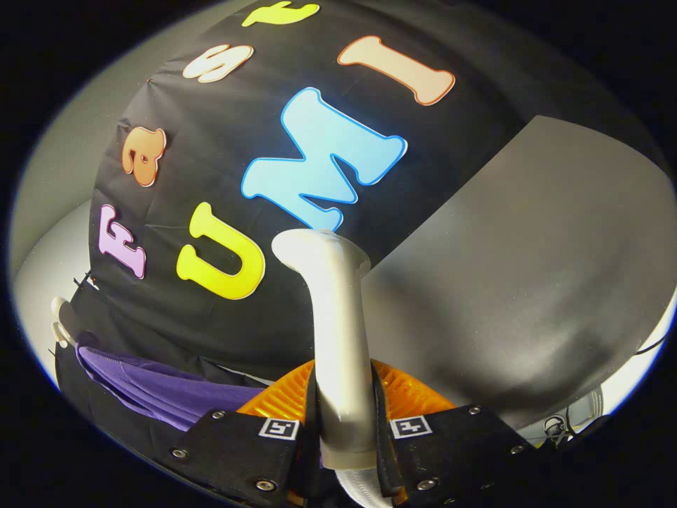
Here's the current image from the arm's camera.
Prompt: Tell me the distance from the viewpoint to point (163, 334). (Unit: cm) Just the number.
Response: 79.0

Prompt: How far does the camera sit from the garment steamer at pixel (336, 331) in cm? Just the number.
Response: 11.9

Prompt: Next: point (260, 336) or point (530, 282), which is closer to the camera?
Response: point (530, 282)

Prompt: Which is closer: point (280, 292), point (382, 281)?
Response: point (382, 281)

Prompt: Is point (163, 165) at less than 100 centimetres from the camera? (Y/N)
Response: Y

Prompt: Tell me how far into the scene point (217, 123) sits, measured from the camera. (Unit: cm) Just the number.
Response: 45.4

